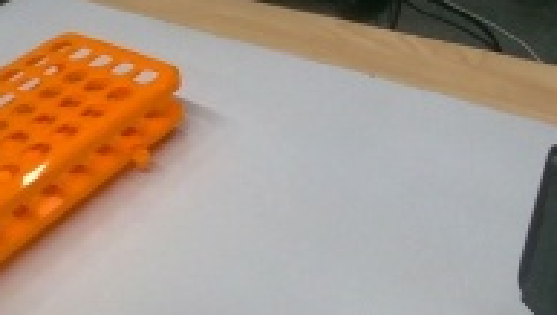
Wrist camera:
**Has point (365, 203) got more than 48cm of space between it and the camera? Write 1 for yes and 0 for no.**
0

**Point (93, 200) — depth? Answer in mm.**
About 376mm

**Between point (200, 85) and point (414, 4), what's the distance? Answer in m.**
About 1.528m

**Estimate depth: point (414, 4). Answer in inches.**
About 74.1in

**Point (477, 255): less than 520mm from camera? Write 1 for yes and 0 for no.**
1

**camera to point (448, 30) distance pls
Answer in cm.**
About 175.0cm

